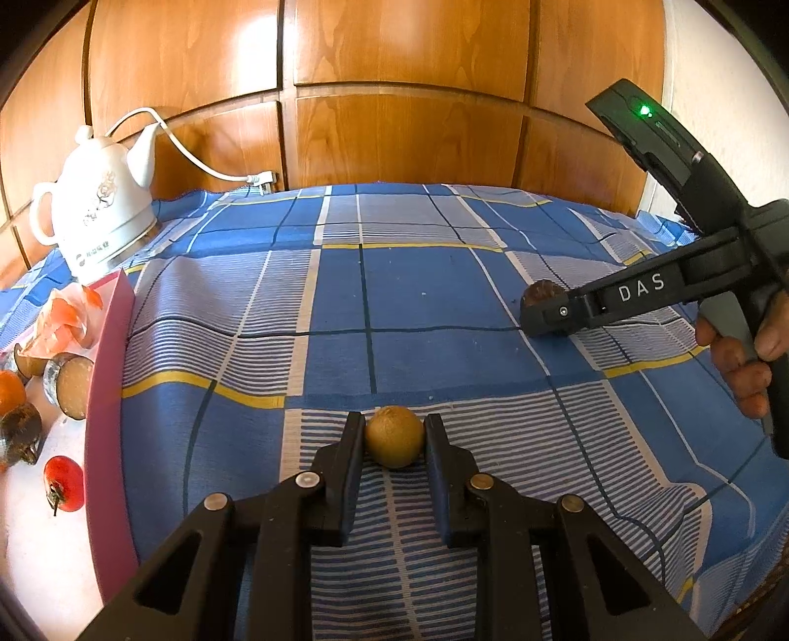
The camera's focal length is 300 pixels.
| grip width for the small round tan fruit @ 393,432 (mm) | 22 |
